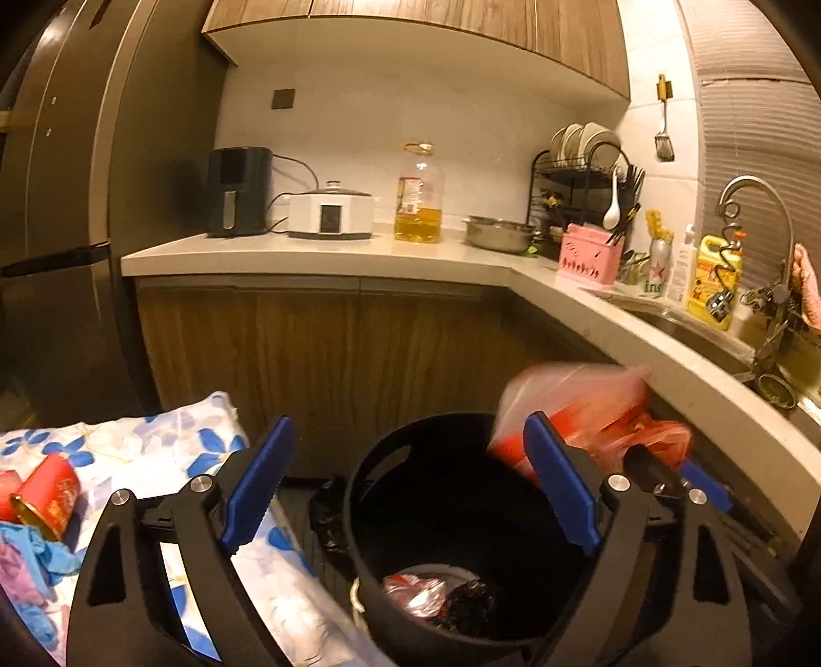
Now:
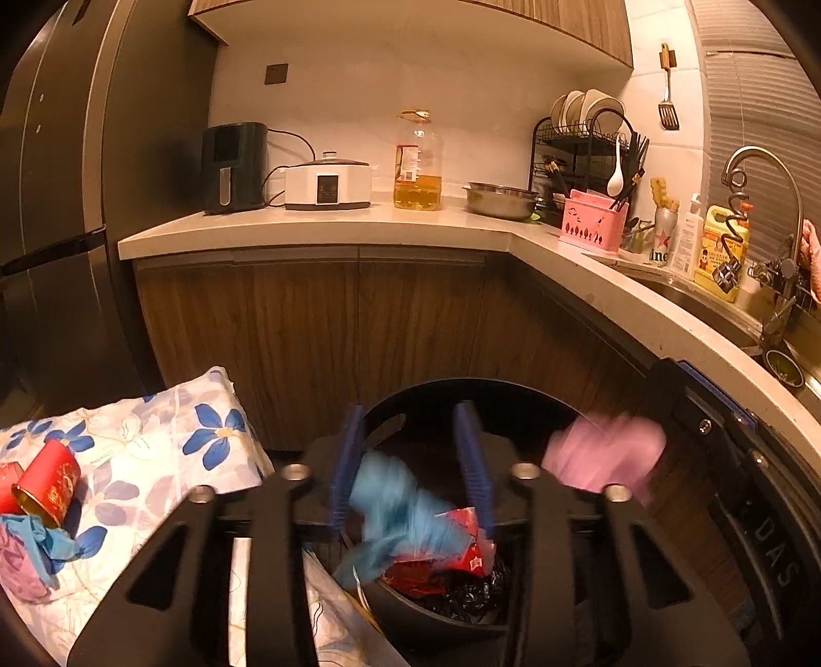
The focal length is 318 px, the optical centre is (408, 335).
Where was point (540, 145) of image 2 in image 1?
[538, 179]
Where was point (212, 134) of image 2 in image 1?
[219, 156]
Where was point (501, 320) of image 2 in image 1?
[498, 353]
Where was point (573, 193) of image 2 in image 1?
[571, 227]
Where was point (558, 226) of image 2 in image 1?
[555, 259]
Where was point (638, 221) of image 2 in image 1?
[633, 253]
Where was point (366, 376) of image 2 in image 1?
[363, 406]
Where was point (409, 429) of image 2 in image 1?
[412, 460]
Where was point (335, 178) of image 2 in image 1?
[338, 208]
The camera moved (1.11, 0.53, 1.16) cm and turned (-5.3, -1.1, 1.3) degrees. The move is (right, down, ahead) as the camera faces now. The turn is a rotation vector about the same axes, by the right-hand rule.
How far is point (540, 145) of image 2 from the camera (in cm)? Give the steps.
Match in image 1: (538, 179)
Lens distortion: too large to triangulate
Estimated depth ≈ 106.0 cm
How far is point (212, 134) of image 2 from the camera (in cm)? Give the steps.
Match in image 1: (219, 156)
Lens distortion: too large to triangulate
Estimated depth ≈ 70.2 cm
